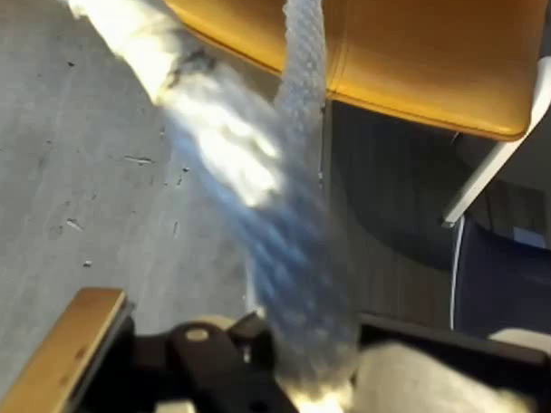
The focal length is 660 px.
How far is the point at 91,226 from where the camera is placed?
52.8cm

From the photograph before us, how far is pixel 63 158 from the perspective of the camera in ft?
1.824

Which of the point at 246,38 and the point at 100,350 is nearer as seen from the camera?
the point at 100,350

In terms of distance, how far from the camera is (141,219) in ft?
1.802

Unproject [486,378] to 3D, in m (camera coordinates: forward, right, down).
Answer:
(0.129, 0.039, 0.032)

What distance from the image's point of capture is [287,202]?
0.129 m

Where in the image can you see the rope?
(293, 251)

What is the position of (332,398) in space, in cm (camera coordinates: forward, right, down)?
(13.0, 1.1, 3.8)

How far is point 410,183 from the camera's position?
4.711ft

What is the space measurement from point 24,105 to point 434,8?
378 mm

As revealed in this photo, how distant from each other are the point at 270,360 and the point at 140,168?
46.7cm

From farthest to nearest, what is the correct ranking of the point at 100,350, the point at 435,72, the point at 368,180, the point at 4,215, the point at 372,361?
1. the point at 368,180
2. the point at 435,72
3. the point at 4,215
4. the point at 372,361
5. the point at 100,350

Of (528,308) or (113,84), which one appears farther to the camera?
(528,308)

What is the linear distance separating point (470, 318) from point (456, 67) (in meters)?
0.681

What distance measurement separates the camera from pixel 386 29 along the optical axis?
0.602m

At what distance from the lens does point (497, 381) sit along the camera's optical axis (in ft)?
0.422

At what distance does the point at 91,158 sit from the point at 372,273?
89.7 cm

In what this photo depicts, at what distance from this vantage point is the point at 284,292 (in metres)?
0.129
